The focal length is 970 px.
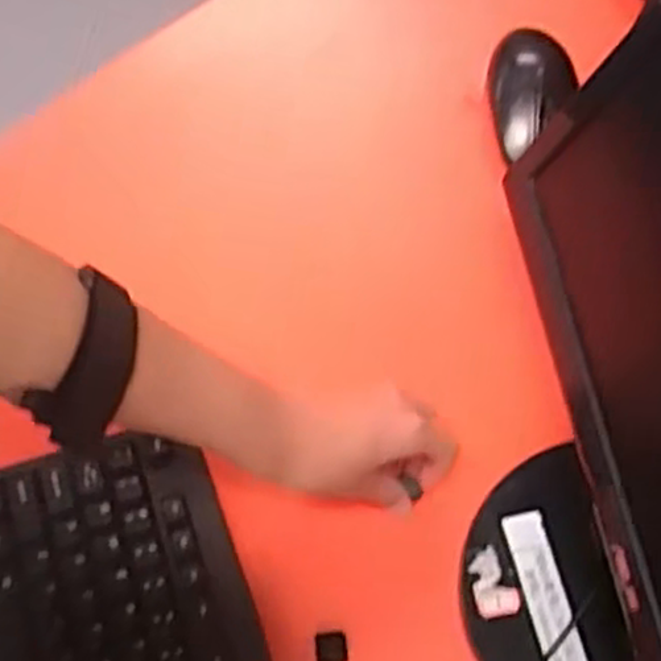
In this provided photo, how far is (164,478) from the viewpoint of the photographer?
1.762 ft

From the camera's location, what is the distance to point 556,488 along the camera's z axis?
0.565m

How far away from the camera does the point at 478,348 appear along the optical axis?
766 millimetres

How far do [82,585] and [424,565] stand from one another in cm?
18.9

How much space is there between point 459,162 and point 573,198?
196 millimetres

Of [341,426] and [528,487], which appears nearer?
[341,426]

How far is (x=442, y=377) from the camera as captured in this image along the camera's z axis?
78.9 centimetres

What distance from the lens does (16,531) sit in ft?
1.717

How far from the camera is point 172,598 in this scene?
1.665 feet

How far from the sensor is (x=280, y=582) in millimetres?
533

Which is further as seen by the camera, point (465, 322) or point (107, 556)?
point (465, 322)

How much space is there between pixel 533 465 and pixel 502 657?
4.49 inches

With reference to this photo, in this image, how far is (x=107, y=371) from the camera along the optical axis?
1.312 feet

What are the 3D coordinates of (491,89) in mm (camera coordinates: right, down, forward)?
(110, -165, 691)

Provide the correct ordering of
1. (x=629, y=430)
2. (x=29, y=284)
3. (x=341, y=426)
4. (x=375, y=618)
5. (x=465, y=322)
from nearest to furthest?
(x=29, y=284) < (x=341, y=426) < (x=375, y=618) < (x=629, y=430) < (x=465, y=322)

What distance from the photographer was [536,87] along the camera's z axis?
66.5 cm

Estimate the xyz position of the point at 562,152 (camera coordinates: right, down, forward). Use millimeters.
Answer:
(122, -93, 527)

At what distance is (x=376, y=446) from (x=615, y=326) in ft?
0.603

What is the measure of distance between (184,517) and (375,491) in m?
0.106

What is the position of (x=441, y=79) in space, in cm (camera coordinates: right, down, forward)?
(7.8, -17.5, 70.8)

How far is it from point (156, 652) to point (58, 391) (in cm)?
17.2

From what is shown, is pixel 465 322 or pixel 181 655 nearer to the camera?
pixel 181 655

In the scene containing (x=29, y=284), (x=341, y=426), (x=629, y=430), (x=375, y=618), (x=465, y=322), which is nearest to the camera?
(x=29, y=284)
